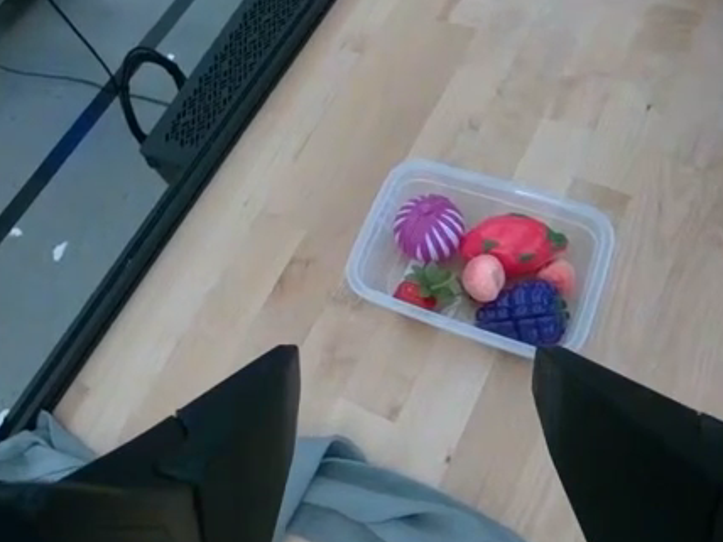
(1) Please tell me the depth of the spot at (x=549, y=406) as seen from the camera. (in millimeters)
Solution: 97 mm.
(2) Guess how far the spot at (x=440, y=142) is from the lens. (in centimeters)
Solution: 49.4 cm.
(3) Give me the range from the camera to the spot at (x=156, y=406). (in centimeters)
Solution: 43.2 cm.
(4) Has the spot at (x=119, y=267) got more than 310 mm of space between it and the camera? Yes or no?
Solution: Yes.
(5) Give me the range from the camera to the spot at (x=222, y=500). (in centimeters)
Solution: 6.6 cm.
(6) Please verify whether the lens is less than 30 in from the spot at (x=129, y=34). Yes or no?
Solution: No.
